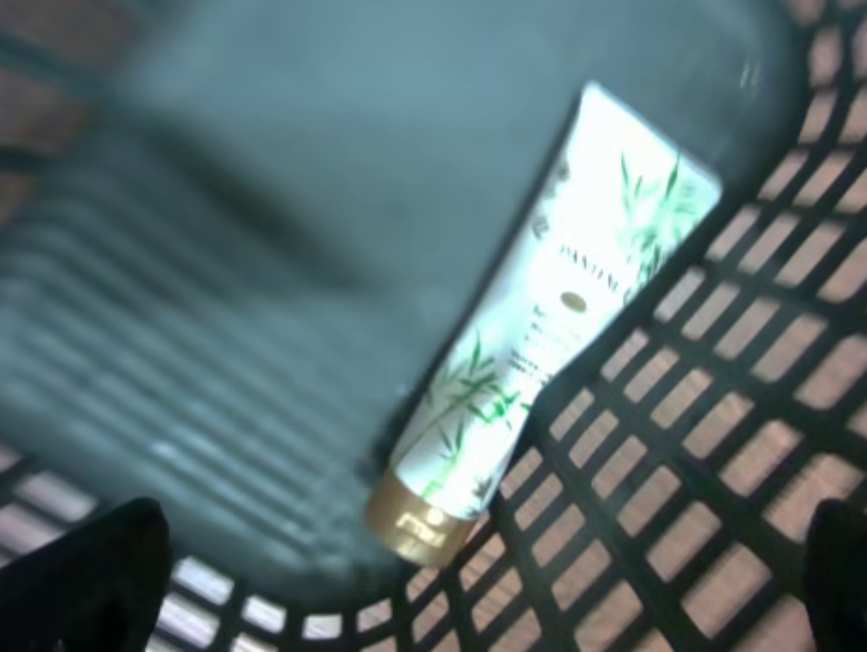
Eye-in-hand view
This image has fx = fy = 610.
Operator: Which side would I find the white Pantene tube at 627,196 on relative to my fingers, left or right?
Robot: right
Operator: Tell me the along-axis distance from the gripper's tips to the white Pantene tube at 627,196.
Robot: around 19 cm
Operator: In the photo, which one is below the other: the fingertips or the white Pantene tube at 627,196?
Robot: the fingertips
